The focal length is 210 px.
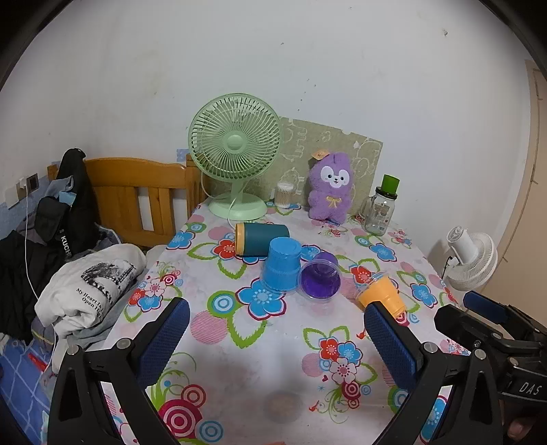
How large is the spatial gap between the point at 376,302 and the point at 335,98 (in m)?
0.657

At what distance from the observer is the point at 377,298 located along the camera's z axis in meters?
0.309

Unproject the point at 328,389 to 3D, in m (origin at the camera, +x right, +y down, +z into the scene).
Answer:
(0.068, 0.195, 0.214)

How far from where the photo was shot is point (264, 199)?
2.360 ft

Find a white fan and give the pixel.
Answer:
(470,257)

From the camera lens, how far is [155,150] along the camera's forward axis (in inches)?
24.09

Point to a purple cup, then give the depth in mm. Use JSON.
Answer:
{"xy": [321, 276], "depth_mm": 374}

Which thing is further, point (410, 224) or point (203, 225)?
point (410, 224)

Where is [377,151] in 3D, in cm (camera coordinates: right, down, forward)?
(35.0, -30.0, 61.7)

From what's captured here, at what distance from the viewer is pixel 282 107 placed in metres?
0.560

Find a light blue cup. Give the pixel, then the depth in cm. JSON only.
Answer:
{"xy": [282, 265], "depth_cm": 33.6}

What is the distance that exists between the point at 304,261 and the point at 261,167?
0.799 ft

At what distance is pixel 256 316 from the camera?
311mm

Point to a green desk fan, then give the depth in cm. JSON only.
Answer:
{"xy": [236, 154], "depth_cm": 43.5}

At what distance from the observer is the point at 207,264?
1.302 feet

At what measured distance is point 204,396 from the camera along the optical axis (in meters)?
0.187

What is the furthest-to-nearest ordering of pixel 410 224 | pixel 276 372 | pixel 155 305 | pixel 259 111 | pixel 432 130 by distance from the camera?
pixel 410 224
pixel 432 130
pixel 259 111
pixel 155 305
pixel 276 372

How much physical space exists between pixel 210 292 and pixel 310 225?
0.361m

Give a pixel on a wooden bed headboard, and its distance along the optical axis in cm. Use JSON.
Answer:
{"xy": [157, 176], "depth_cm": 63.1}

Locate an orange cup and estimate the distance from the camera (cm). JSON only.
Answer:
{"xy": [381, 294], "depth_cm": 30.7}

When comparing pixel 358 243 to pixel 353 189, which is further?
pixel 353 189

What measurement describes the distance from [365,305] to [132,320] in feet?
1.262

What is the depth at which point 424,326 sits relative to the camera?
1.012ft
